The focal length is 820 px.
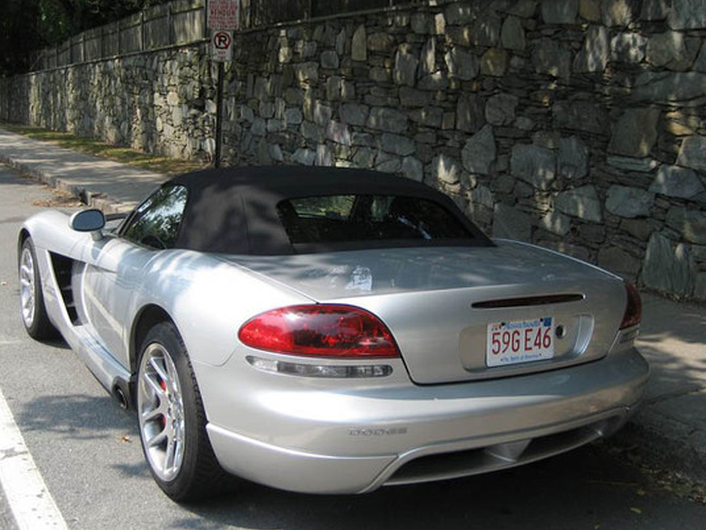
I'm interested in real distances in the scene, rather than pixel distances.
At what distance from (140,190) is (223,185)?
9978 mm

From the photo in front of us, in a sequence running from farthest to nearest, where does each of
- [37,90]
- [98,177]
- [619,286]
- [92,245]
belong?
[37,90], [98,177], [92,245], [619,286]

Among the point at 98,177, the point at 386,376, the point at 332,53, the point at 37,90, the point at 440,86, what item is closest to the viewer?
the point at 386,376

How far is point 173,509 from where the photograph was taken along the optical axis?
3418 millimetres

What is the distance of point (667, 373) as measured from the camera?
4.76 meters

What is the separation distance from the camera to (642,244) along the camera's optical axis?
6700mm

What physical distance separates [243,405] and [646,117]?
477 centimetres

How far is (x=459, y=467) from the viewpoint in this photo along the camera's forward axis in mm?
2986

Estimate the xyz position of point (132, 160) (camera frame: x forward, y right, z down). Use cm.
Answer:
(1862, -502, -238)

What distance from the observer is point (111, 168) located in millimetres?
17074

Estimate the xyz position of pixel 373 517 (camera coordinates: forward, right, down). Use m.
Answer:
(3.38, 0.08, 1.04)

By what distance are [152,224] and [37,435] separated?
3.98ft

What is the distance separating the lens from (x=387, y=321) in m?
2.93

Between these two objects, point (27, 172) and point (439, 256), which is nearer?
point (439, 256)

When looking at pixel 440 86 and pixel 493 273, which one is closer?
pixel 493 273

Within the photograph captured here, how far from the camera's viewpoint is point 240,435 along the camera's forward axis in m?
3.01

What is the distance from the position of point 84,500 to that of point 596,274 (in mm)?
2395

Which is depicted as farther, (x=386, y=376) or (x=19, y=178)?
(x=19, y=178)

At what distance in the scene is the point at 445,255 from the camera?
11.9ft

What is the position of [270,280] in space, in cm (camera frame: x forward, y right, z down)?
(320, -32, 6)

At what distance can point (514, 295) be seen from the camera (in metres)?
3.14

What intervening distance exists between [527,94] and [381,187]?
4030 mm

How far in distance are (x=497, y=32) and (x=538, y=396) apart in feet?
19.1
